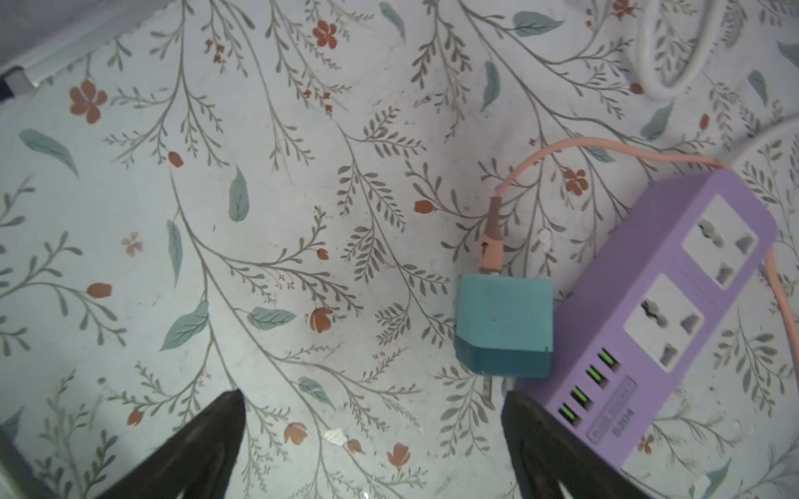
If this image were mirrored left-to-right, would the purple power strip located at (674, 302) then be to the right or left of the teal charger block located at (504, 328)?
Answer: Left.
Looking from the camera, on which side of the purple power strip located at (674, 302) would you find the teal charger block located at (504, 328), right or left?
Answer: Left.
